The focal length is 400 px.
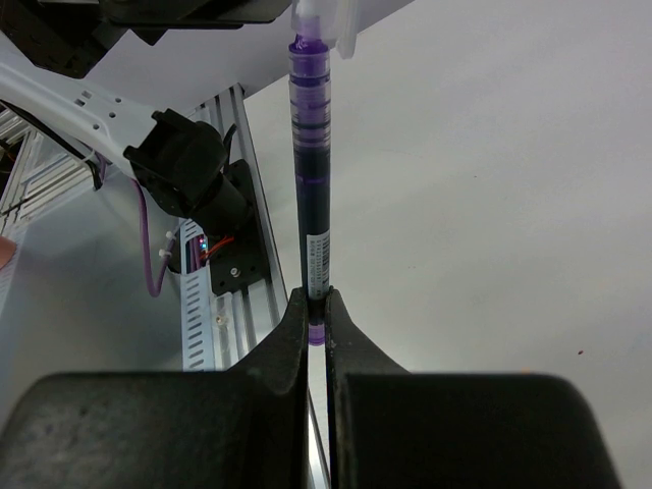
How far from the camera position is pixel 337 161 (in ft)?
1.583

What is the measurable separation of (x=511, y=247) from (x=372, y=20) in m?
0.475

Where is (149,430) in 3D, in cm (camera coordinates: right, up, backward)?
(-1.4, -1.5, -3.2)

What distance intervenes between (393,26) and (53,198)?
2.239 ft

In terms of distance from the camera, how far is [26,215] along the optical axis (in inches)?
29.97

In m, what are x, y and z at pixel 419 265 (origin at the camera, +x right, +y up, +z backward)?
(0.087, -0.018, -0.366)

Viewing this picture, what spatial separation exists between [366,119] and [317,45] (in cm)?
43.6

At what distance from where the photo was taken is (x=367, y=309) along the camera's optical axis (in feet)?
1.198

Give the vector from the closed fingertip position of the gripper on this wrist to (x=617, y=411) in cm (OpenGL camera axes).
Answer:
(19.1, -8.6, -10.5)

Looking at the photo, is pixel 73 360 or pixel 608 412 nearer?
pixel 608 412

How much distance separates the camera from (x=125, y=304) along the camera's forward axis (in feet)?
1.666

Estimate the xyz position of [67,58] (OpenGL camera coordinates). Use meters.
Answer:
(-0.155, 0.113, -0.238)

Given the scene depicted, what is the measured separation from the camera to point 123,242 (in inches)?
22.81

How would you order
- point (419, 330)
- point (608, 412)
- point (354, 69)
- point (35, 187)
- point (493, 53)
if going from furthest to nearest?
1. point (35, 187)
2. point (354, 69)
3. point (493, 53)
4. point (419, 330)
5. point (608, 412)

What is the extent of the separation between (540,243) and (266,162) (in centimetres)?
35.1

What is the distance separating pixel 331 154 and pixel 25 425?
48.0 centimetres

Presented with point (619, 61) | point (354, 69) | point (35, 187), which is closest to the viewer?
point (619, 61)

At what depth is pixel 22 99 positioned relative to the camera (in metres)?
0.365

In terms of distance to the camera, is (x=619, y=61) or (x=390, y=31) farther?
(x=390, y=31)

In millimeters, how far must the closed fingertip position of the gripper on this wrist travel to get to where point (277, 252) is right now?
305

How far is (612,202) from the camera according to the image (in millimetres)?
323

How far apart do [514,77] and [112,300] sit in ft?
1.838

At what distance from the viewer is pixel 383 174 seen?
44.1 centimetres

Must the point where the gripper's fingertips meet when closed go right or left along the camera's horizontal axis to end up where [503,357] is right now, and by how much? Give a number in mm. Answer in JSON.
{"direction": "right", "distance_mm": 137}

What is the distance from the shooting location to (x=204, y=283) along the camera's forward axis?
46.6 centimetres

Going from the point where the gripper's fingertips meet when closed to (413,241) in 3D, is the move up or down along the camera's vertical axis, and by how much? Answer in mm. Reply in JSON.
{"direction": "up", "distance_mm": 24}

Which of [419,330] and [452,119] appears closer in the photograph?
[419,330]
